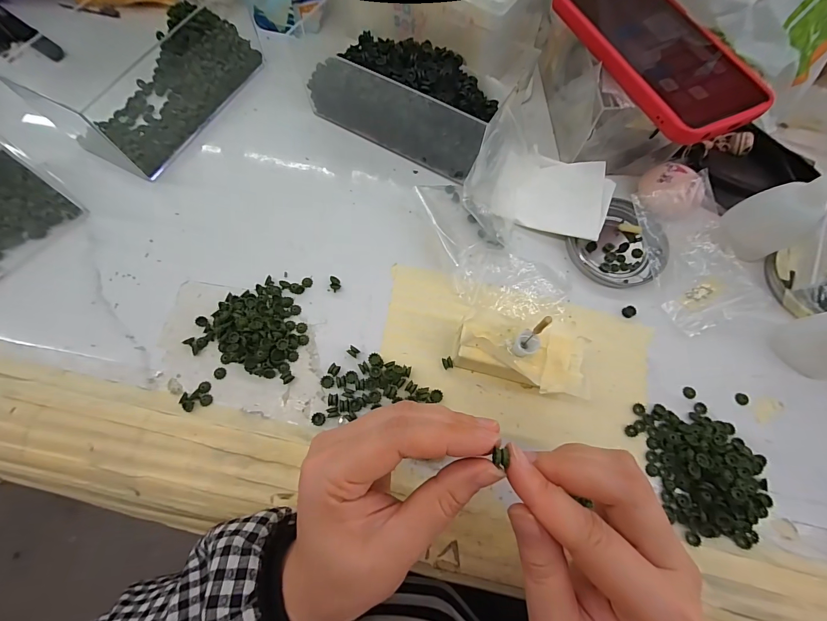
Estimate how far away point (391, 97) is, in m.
0.282
